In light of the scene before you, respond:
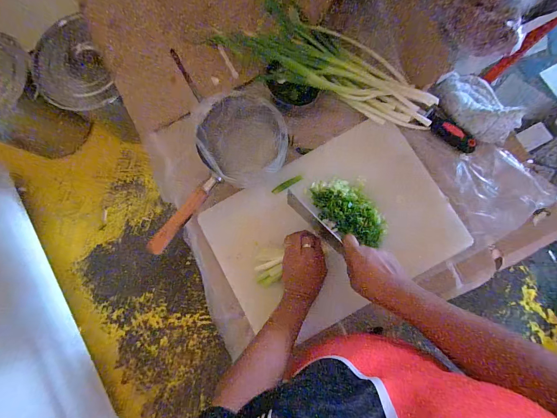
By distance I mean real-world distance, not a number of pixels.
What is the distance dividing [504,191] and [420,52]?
0.306 metres

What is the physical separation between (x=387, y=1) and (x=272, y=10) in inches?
8.54

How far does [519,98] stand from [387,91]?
149.3 centimetres

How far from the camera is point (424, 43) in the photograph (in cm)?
54.1

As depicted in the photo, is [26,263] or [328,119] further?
[26,263]

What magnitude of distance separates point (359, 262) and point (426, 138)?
30.1 centimetres

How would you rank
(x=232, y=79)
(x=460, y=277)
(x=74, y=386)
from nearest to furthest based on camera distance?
(x=460, y=277), (x=232, y=79), (x=74, y=386)

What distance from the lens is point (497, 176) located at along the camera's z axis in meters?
0.560

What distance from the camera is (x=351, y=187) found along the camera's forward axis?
56.5cm

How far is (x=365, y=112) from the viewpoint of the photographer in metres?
0.588

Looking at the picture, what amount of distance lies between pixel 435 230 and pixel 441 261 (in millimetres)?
57

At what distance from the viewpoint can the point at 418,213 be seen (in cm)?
54.6

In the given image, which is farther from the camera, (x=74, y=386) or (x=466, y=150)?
(x=74, y=386)

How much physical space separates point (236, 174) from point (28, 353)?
1185mm

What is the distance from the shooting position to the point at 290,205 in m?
0.564

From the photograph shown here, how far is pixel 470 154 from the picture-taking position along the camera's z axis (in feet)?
1.841

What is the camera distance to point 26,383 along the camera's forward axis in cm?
103.8

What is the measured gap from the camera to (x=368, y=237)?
1.772ft

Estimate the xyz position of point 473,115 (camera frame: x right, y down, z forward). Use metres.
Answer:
(0.375, -0.179, 0.560)

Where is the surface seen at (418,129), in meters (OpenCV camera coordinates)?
(0.277, -0.157, 0.576)

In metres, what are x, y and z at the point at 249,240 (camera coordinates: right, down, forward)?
(-0.055, 0.062, 0.560)

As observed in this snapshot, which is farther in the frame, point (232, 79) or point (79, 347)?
point (79, 347)

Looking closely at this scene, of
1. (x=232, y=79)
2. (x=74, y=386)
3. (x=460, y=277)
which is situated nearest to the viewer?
(x=460, y=277)
